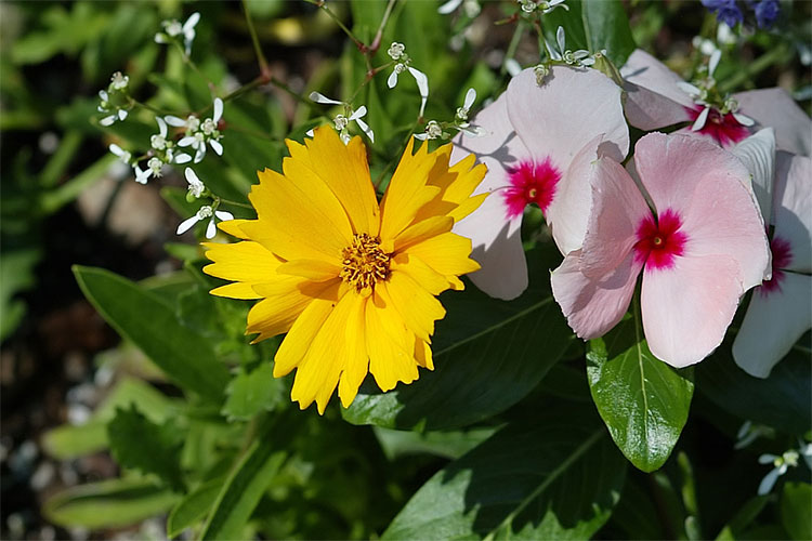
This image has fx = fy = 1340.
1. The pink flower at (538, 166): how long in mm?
About 46 millimeters.
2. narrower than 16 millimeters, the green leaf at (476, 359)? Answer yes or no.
No.
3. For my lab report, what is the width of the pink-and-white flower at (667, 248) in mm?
About 41 millimeters.
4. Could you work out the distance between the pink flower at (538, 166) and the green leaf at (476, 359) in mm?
About 44 millimeters.
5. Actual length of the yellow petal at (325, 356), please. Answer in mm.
About 22 millimeters.
